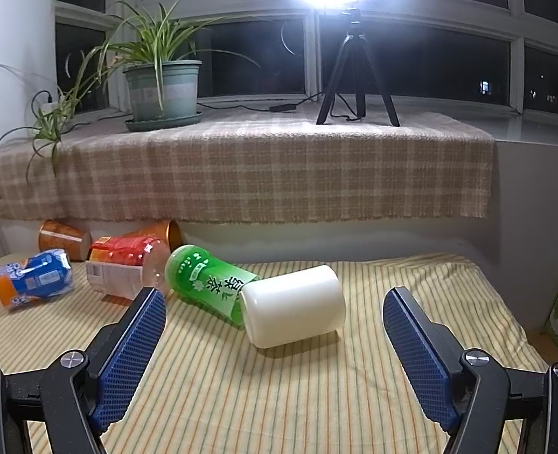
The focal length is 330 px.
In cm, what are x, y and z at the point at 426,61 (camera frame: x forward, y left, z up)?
(106.6, -57.0, 62.4)

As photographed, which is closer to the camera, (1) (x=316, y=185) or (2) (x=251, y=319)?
(2) (x=251, y=319)

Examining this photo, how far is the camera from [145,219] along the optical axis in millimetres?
496

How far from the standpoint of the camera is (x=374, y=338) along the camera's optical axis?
0.34 m

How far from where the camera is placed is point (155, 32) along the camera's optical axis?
0.48m

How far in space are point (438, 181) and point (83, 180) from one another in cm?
55.5

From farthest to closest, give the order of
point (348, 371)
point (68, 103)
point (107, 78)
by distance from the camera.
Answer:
1. point (107, 78)
2. point (68, 103)
3. point (348, 371)

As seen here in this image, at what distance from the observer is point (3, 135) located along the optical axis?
20.37 inches

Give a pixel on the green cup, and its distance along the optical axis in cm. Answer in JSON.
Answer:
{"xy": [209, 282], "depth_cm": 36.6}

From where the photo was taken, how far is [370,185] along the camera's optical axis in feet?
1.50

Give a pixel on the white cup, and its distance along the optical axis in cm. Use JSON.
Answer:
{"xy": [293, 307], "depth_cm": 31.1}

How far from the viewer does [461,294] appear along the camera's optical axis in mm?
379

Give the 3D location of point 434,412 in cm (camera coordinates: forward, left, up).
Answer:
(7.0, -4.0, -4.9)

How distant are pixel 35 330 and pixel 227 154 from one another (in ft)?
1.18

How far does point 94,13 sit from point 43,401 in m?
1.17

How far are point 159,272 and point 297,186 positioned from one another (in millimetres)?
219

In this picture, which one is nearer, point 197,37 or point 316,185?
point 316,185

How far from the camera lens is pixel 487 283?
40.9 centimetres

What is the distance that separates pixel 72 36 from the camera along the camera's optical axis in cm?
76.0

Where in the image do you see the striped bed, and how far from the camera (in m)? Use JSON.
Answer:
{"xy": [281, 437], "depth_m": 0.235}
